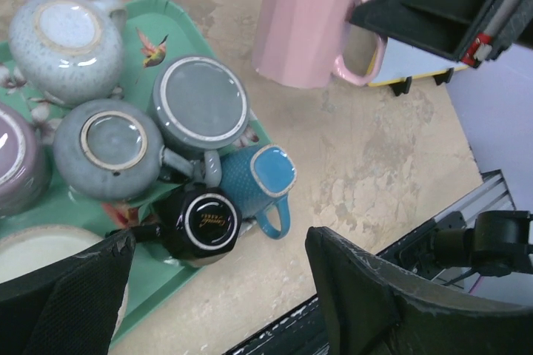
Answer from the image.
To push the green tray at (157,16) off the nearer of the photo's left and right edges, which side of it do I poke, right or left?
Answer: Right
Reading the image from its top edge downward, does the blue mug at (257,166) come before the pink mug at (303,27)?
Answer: No
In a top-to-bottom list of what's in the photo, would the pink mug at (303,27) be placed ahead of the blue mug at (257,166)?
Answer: Yes
